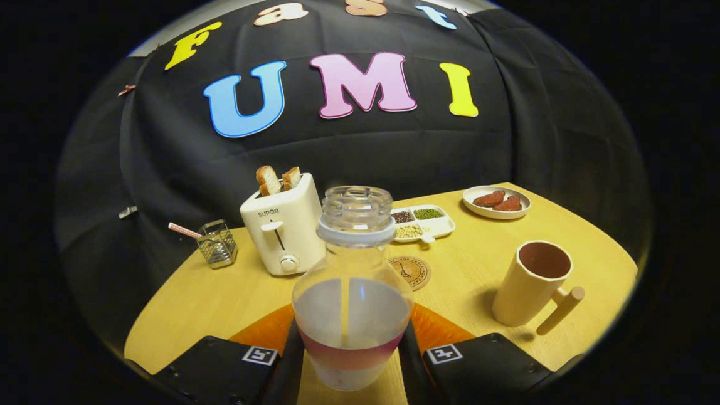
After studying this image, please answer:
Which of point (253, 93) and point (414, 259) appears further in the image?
point (253, 93)

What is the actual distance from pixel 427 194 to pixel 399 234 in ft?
1.36

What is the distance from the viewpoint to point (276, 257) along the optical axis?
0.32m

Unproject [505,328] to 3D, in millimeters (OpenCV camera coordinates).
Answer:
(181, 170, 155)

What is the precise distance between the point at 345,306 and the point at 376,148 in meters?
0.65

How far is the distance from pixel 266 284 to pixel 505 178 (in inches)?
43.84

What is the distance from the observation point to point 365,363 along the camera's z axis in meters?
0.08

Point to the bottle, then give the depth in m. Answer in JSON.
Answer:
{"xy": [353, 295], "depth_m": 0.079}

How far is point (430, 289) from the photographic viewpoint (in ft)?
0.86

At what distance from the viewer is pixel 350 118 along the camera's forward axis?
621mm

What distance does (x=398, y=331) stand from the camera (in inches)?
3.12

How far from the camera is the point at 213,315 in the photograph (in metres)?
0.23

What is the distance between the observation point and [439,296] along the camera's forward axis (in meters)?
0.24

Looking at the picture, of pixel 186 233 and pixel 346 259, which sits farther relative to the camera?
pixel 186 233

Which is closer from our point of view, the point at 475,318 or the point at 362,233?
the point at 362,233

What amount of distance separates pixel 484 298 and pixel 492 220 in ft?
0.91

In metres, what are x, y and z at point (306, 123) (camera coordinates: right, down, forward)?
(-0.168, -0.291, 0.599)

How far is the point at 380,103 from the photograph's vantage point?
0.62m
